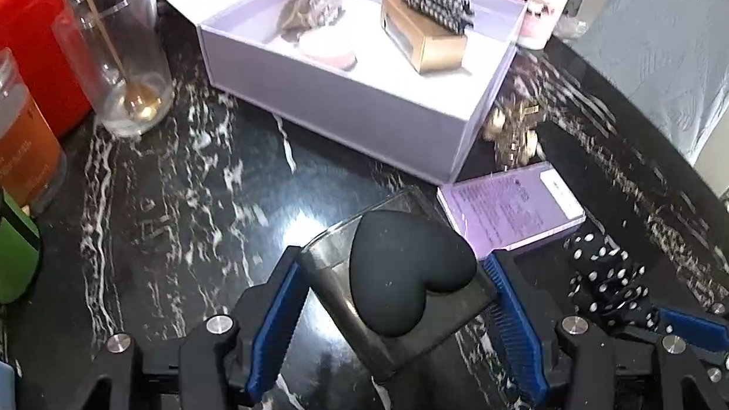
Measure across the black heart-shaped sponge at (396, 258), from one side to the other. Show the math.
Actual span ≈ 2.6 cm
Edges: (362, 217), (425, 294)
Span in the image = √((425 − 362)² + (294 − 217)²) = 99 px
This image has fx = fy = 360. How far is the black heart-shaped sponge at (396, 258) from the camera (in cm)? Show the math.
Distance from the camera = focal length × actual span / span in the image = 360 × 2.6 / 99 = 9.5 cm
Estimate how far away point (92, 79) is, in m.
0.185
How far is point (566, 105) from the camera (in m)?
0.315
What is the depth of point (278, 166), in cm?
23.4
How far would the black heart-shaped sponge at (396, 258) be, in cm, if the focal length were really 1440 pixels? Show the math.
Distance from the camera = focal length × actual span / span in the image = 1440 × 2.6 / 99 = 37.8 cm
